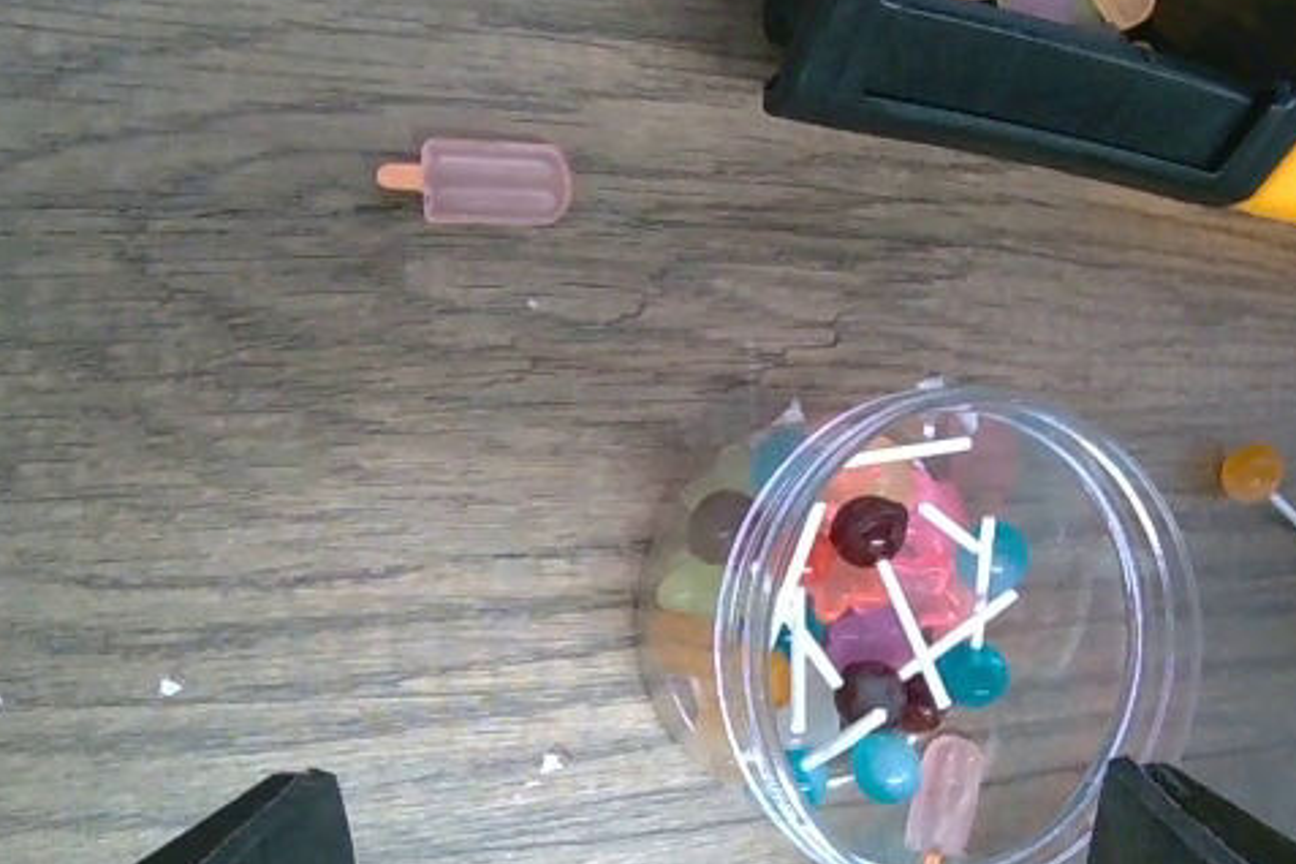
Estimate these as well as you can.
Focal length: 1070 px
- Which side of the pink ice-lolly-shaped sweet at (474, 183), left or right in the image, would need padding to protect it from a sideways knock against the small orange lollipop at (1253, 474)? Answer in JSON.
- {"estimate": "right"}
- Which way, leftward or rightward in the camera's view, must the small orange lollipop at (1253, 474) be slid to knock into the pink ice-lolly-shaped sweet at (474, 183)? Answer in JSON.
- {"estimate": "leftward"}
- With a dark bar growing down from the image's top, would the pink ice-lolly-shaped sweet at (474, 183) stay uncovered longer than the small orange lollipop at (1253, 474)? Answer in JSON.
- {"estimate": "no"}
